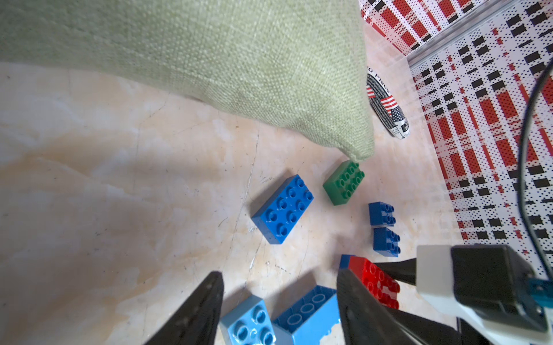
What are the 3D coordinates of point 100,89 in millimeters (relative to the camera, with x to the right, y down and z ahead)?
(-131, -56, 142)

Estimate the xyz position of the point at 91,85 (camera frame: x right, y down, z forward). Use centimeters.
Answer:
(-13.6, -5.7, 14.0)

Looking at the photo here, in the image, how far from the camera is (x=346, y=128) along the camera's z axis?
138 millimetres

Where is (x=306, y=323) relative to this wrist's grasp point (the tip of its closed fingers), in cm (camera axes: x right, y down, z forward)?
(2.2, 6.6, 6.2)

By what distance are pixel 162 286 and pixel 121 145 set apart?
0.326 ft

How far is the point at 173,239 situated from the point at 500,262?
0.198 metres

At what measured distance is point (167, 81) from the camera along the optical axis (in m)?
0.108

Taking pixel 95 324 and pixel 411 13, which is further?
pixel 411 13

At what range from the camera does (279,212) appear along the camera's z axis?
0.185m

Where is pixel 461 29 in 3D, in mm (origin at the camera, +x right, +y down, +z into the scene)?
(549, -399, 582)

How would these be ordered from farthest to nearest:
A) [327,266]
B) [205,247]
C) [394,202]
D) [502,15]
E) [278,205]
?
[502,15] → [394,202] → [327,266] → [278,205] → [205,247]

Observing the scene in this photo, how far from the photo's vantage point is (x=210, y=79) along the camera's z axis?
105 mm

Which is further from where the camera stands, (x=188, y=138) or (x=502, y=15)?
(x=502, y=15)

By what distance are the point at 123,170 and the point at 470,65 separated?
0.860 metres

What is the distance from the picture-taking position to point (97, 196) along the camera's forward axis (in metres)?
0.127

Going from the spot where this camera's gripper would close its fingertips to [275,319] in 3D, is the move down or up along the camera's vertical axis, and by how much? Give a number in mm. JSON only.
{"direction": "down", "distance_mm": 75}

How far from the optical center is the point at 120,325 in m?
0.119

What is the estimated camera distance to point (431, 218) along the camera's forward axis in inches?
17.07

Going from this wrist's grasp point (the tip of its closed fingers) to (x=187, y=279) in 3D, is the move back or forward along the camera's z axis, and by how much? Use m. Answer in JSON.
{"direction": "forward", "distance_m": 0.049}

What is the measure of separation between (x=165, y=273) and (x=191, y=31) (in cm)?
14.3

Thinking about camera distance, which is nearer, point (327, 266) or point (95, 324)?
point (95, 324)

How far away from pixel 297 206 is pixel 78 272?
16.2cm

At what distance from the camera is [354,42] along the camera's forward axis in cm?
12.4

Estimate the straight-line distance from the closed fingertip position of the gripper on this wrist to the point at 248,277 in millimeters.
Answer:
88

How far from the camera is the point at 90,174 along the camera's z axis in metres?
0.128

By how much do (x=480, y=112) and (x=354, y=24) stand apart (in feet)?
2.254

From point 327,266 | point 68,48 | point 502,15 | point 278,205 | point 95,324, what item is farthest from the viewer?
point 502,15
